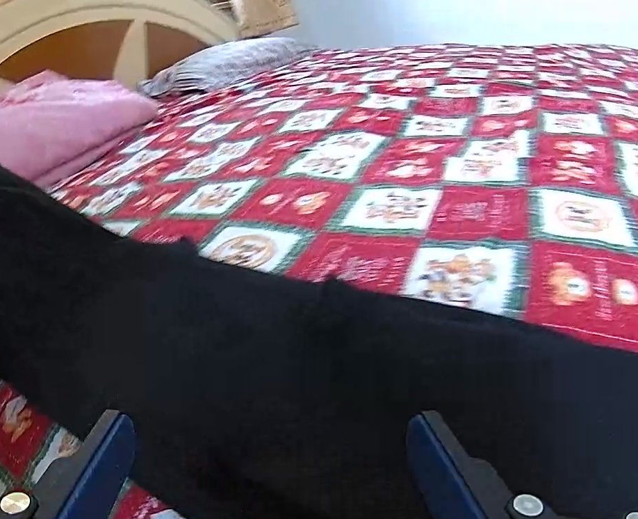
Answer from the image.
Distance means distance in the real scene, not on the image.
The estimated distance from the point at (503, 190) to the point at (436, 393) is 24.3 cm.
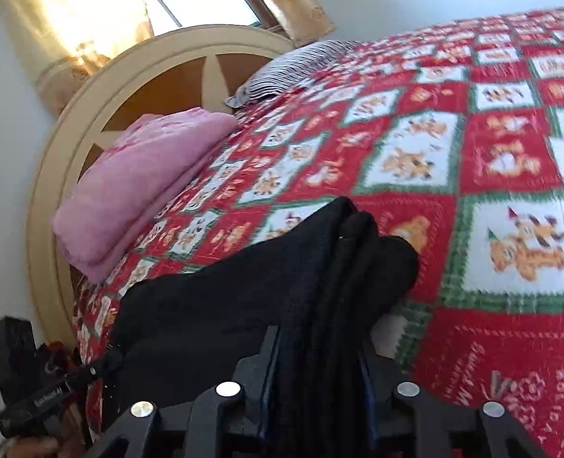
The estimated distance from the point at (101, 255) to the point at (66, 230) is 12.1 cm.
